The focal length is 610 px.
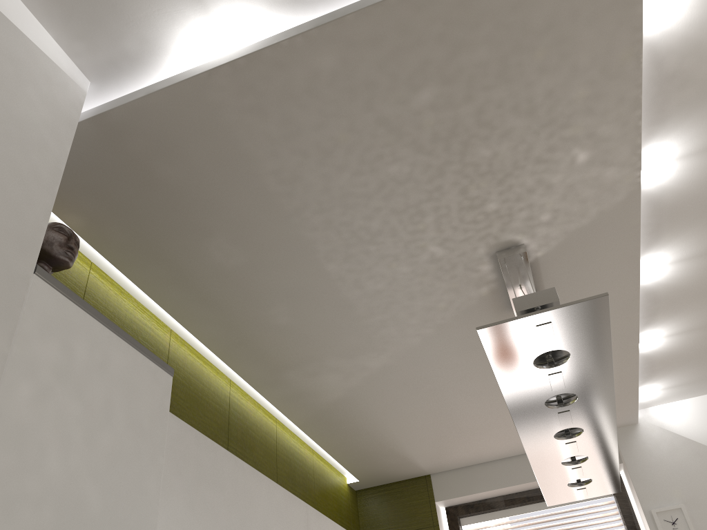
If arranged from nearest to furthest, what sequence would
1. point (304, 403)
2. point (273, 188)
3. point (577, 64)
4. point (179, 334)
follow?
point (577, 64) → point (273, 188) → point (179, 334) → point (304, 403)

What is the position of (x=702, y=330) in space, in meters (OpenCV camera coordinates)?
(1.84, 0.34, 3.22)

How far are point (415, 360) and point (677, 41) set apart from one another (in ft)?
5.81

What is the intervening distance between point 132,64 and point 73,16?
0.61 feet

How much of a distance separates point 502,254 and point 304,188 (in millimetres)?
847

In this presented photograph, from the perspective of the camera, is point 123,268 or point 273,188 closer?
point 273,188

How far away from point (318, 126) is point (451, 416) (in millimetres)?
2263

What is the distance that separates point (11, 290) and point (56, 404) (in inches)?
10.0

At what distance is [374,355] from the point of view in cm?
294

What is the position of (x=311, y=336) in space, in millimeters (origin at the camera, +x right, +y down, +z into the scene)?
(-191, 321, 2754)

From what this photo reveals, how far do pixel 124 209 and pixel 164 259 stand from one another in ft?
0.92

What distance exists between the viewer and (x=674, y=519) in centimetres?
354

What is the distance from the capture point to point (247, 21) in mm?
1657

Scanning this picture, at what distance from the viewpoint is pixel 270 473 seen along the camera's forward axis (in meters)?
3.20

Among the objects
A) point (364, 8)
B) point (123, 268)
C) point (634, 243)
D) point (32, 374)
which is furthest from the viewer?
point (634, 243)

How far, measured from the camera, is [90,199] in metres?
1.99

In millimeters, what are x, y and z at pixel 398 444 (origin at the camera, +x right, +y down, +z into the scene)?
(278, 1124, 3825)

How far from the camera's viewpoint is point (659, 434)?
151 inches

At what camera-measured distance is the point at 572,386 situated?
184 cm

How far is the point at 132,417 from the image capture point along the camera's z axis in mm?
1505

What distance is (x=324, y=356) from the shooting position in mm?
2903

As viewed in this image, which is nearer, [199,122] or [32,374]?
[32,374]

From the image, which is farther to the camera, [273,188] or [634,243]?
[634,243]
